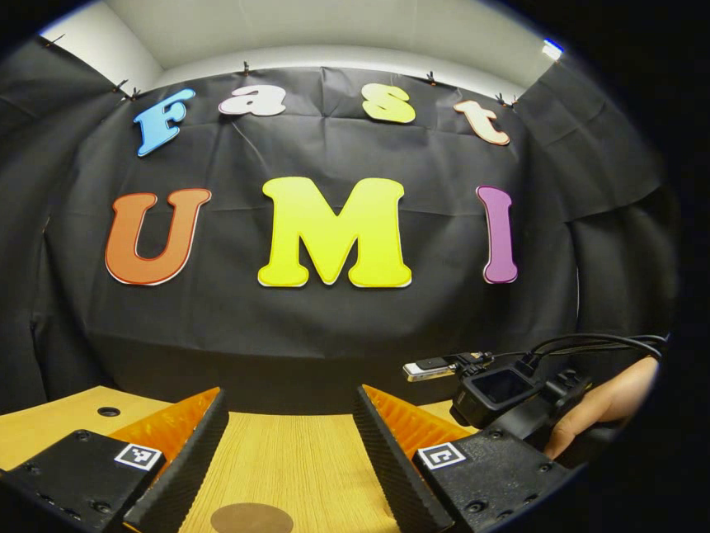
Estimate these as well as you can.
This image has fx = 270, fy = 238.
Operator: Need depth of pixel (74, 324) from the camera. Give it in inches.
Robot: 13.7 inches
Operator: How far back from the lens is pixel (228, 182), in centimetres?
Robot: 57.6 centimetres
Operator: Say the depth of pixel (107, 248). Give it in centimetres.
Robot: 43.4 centimetres
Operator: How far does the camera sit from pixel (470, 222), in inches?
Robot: 26.1 inches
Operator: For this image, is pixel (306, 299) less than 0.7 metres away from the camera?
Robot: yes
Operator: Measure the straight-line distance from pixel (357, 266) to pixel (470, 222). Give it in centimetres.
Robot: 35.0 centimetres
